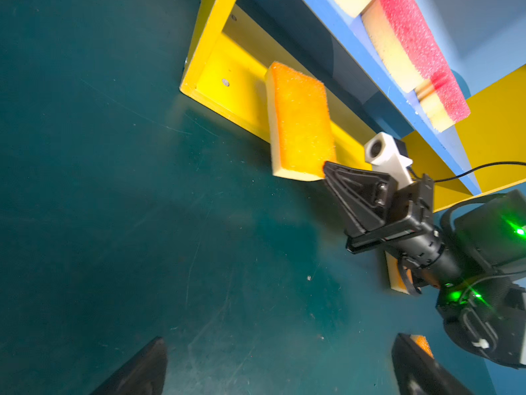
Q: If a gradient fades the image to black at its top edge, which of the pink sponge at (398, 31) or the orange sponge at (303, 146) would be dimmed more?
A: the pink sponge
Q: Which way could the orange sponge at (303, 146) slide in the image and risk hitting the pink sponge at (398, 31), right or left?
A: right
Q: Counting pixel columns from the left edge, does the pink sponge at (398, 31) sit in a lower-numbered column than the orange sponge at (303, 146)?
A: no
Q: Picture a shutter sliding up over the image from the bottom. Which gets covered first: the pink sponge at (398, 31) or the orange sponge at (303, 146)?
A: the orange sponge
